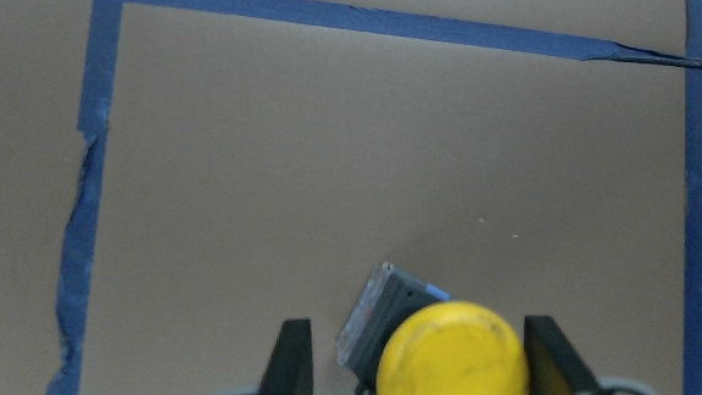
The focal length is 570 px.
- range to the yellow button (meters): 0.135
